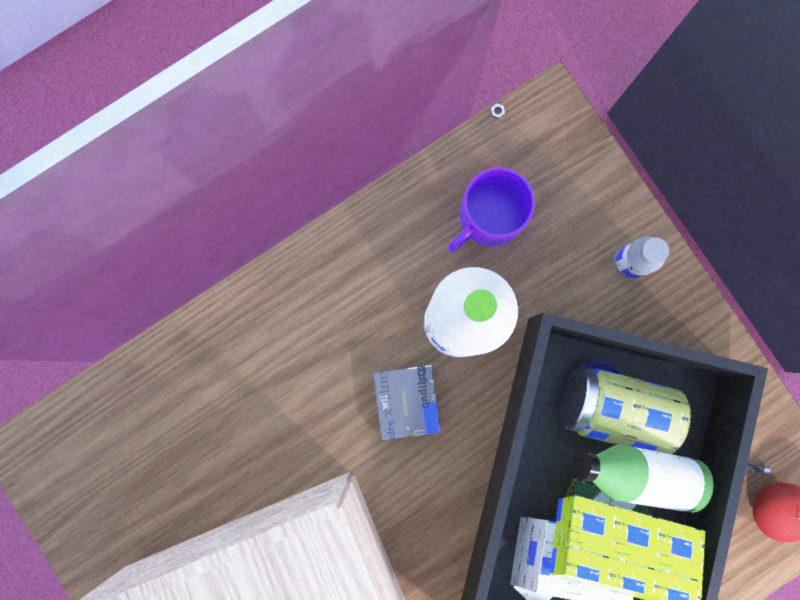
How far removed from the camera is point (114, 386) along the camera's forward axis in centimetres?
112.6

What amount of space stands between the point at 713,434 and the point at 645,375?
10.6cm

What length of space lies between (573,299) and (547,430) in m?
0.168

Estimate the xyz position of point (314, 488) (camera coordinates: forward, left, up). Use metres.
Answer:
(1.094, 0.105, -0.231)

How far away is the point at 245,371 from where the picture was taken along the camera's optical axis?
1.127 metres

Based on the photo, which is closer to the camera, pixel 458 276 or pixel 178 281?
pixel 458 276

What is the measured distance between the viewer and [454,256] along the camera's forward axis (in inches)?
44.82

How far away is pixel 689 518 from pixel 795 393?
109.3 cm

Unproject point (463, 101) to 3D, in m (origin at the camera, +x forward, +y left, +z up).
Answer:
(1.680, -0.119, 0.373)

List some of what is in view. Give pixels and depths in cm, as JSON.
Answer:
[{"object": "box", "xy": [406, 402], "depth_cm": 109.5}]

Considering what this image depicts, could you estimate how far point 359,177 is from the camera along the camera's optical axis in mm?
1734

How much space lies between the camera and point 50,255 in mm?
1094

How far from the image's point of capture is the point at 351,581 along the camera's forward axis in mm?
859

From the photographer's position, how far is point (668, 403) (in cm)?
102.5

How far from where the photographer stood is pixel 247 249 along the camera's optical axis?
1.716 m

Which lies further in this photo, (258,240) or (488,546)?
(258,240)

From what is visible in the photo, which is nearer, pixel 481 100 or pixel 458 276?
pixel 458 276

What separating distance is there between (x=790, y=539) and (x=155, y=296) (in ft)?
3.603
